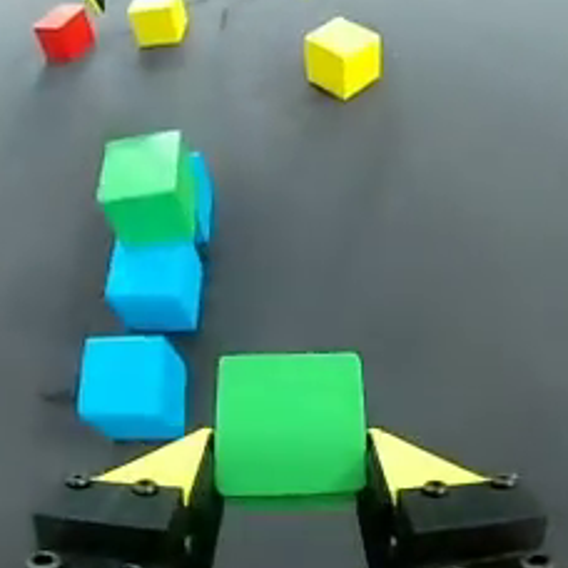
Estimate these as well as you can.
[request] Tell me the width of the green cube at pixel [290, 412] in the real world.
[reply] approximately 3.1 centimetres
[request] What's nearer the camera in this picture, the yellow cube at pixel [340, 51] or the green cube at pixel [290, 412]?
[reply] the green cube
